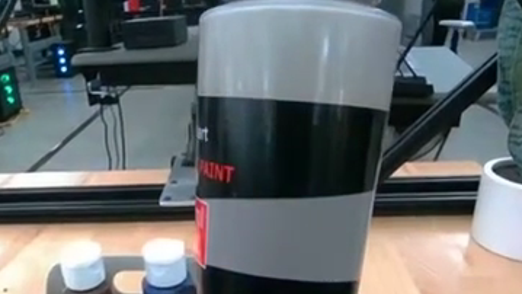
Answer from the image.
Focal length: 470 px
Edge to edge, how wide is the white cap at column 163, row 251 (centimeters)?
2.6 cm
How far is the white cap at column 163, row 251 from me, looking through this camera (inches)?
11.8 in
